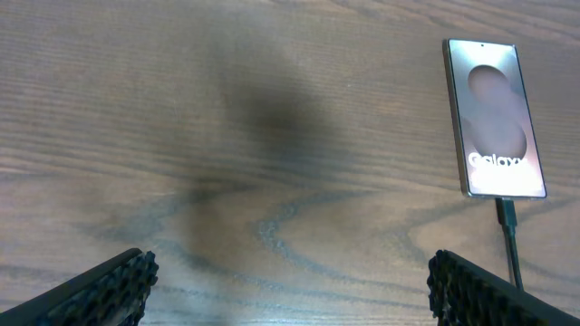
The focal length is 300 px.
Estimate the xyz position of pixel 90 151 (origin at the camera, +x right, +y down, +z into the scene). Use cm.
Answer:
(-15.5, -0.9, 22.4)

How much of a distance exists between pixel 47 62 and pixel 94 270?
24.6 cm

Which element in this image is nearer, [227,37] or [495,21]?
[227,37]

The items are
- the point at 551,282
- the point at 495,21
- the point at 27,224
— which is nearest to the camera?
the point at 27,224

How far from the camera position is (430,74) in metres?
0.292

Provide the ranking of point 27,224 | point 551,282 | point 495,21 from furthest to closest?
point 495,21
point 551,282
point 27,224

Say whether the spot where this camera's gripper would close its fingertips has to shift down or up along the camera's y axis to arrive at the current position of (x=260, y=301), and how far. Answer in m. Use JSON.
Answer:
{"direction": "down", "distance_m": 0.067}

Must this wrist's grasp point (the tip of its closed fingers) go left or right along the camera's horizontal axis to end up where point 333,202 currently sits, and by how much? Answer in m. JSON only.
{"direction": "right", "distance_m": 0.035}

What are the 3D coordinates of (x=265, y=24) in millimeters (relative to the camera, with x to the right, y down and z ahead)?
(-26, -132, 279)

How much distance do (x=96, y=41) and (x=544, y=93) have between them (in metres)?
0.438

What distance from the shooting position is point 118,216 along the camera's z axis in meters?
0.214

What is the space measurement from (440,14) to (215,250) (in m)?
0.329

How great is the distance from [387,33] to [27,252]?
0.353m

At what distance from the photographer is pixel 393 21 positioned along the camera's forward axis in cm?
30.5

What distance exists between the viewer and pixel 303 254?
0.227 metres

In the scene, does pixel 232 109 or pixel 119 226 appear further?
pixel 232 109

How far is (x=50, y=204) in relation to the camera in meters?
0.210

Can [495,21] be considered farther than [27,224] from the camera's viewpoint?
Yes

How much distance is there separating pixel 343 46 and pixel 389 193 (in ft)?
0.484

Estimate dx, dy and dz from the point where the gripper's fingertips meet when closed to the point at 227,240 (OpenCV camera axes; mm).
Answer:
(-48, 24, 126)

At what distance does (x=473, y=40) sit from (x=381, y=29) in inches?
4.15

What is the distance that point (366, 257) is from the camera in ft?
0.765

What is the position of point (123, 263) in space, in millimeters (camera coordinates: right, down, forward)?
(-48, 29, 84)

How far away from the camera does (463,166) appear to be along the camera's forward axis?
10.40 inches

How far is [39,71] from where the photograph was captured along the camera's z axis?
234 mm

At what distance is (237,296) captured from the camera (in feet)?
0.696

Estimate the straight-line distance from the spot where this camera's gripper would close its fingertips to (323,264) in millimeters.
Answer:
142
